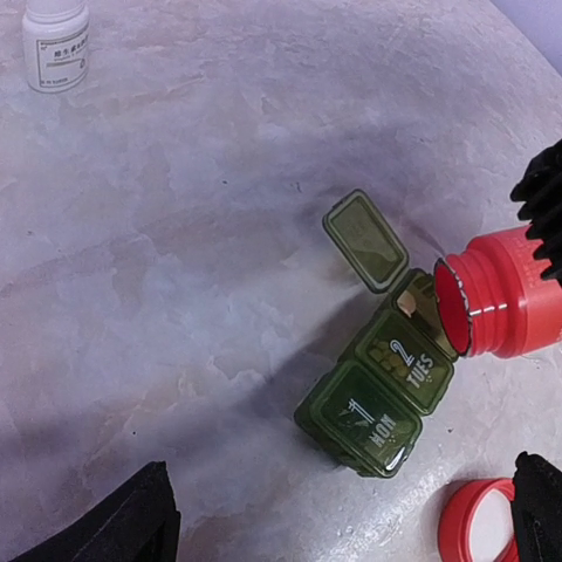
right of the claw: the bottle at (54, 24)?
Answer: No.
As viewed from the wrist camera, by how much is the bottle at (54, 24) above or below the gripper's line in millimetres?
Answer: up: 133
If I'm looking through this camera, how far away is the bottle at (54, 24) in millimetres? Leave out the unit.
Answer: 126
